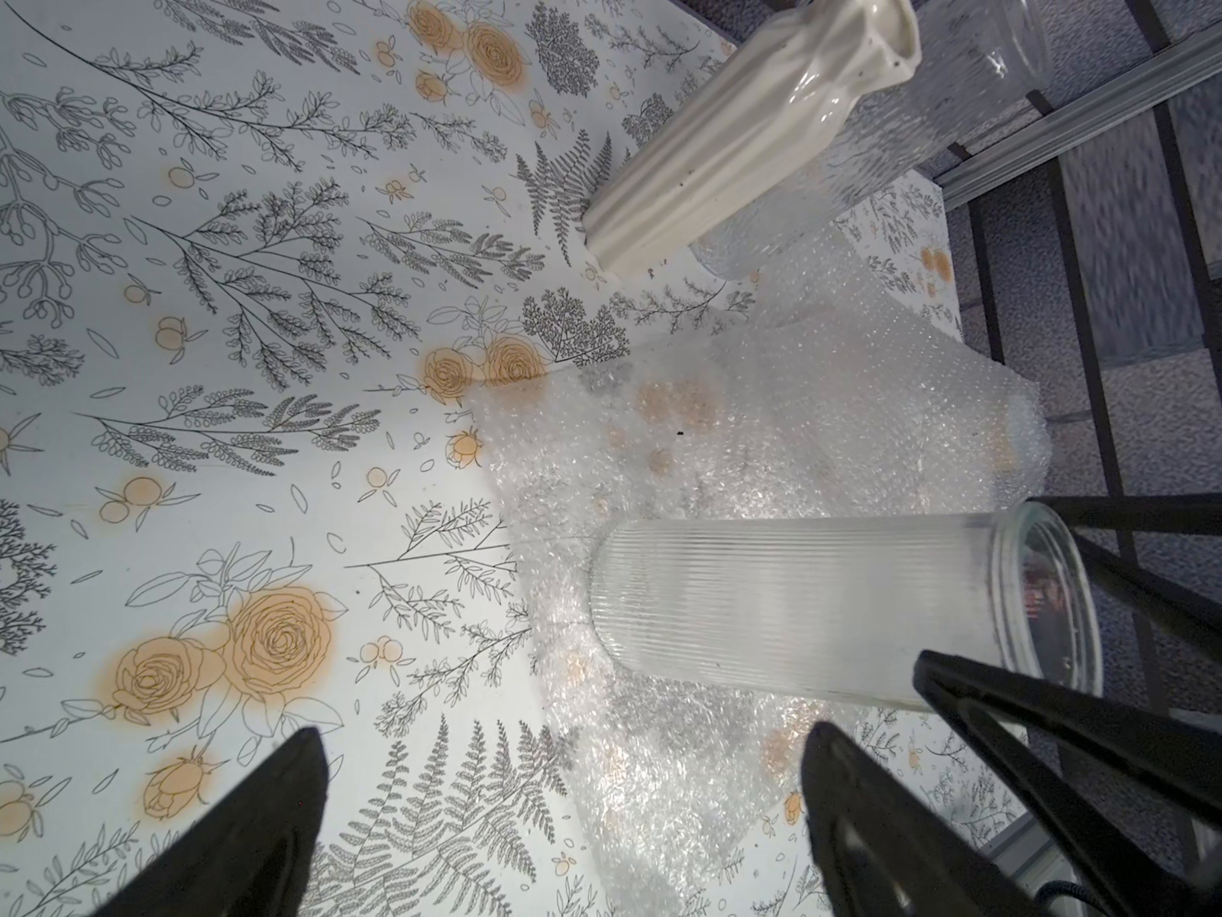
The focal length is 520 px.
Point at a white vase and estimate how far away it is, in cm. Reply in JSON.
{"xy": [828, 52], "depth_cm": 21.1}
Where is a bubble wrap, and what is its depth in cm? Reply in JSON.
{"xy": [828, 412], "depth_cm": 45.8}
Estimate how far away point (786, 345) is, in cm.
44.1
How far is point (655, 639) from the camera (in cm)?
26.5
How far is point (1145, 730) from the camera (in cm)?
11.3
